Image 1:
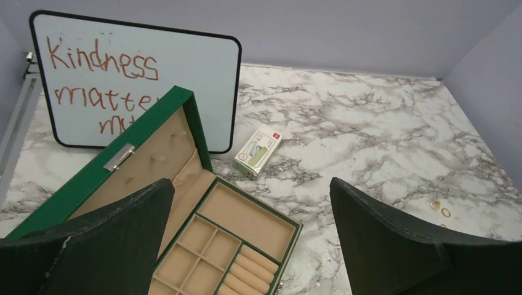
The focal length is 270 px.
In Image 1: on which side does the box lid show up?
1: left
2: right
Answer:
1
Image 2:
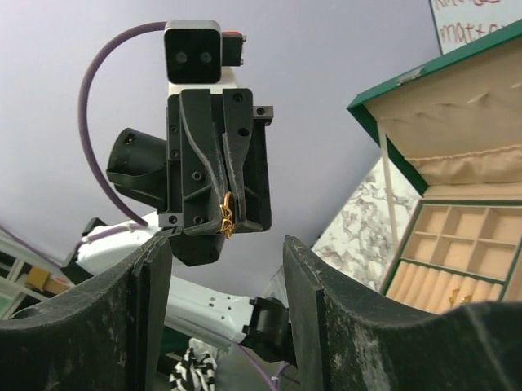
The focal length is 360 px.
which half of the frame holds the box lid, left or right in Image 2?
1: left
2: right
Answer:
2
